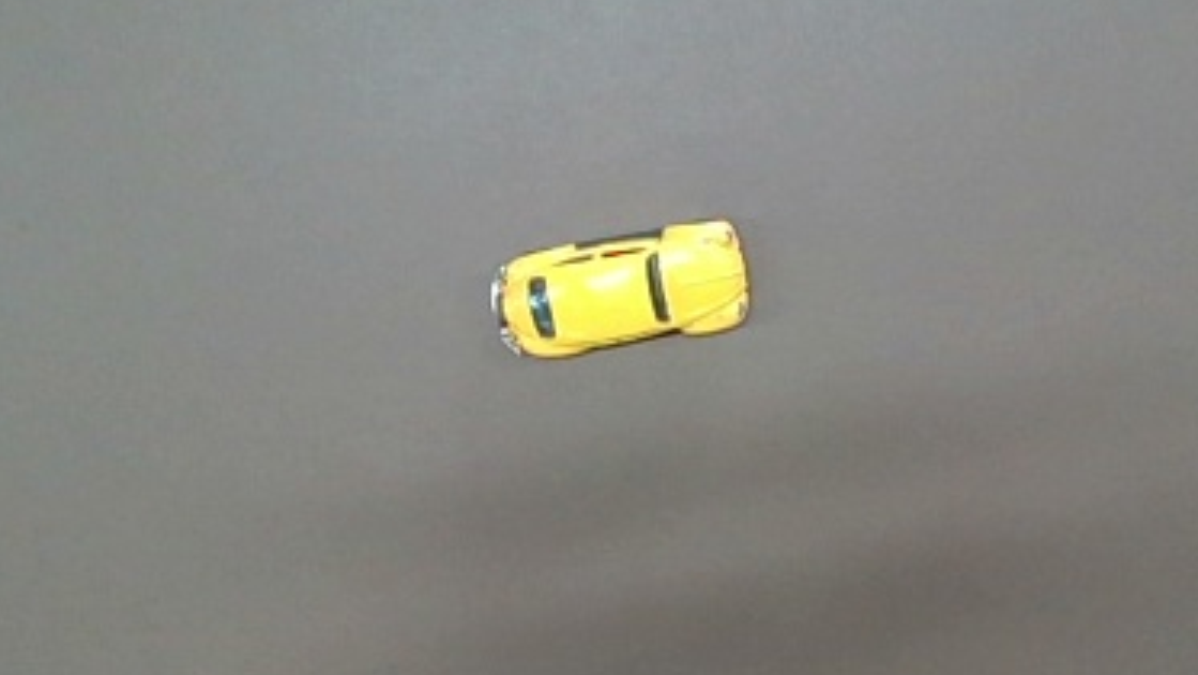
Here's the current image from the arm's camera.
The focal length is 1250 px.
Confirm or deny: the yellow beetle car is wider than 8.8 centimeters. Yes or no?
No

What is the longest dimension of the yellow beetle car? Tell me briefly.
About 10.8 centimeters.

